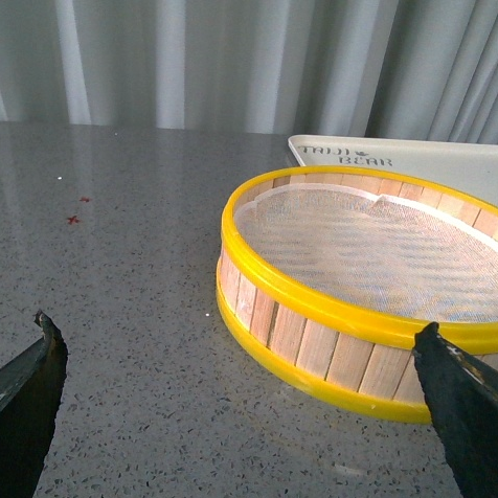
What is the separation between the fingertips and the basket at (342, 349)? Approximately 13.4cm.
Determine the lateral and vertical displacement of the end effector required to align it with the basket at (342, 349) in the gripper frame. 6.5cm to the right, then 8.0cm down.
